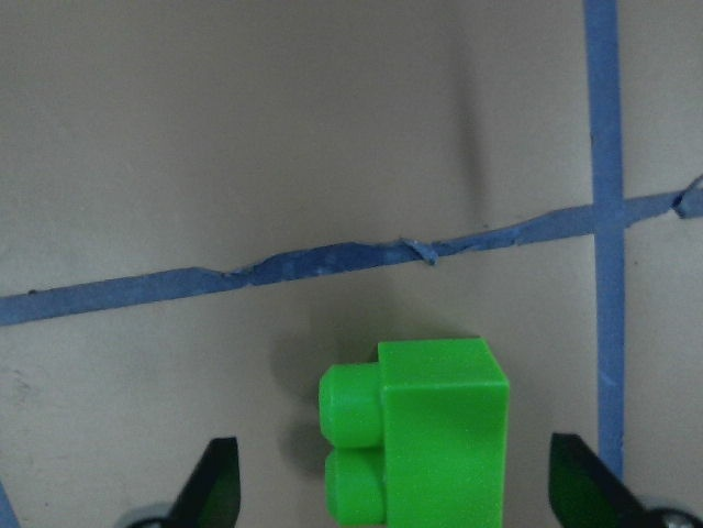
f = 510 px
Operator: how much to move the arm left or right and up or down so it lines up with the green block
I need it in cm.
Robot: 0.6 to the right, 1.1 up
